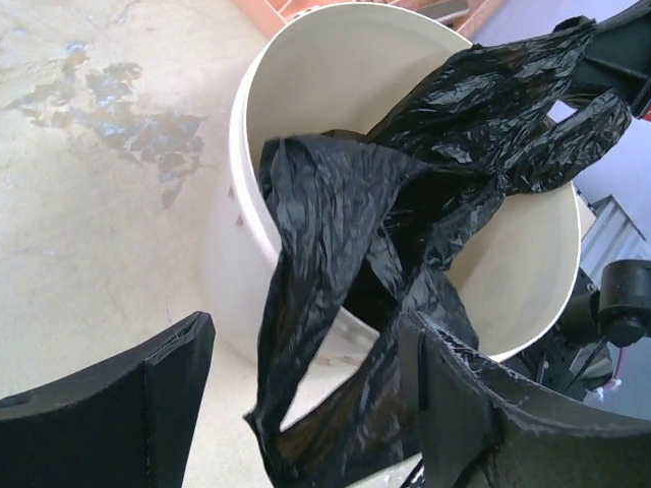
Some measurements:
Input: What is the distance between the camera and the spot at pixel <502, 285>? Roughly is fine. Say it as you would aloud.
Output: Twelve inches
Input: What is the distance between the camera and the spot at pixel <644, 106>? Roughly is fine. Say it as you would aloud.
Output: Eleven inches
Input: What is the distance between the camera and the spot at pixel <324, 178>? Roughly is fine. Say it as you would aloud.
Output: Eight inches
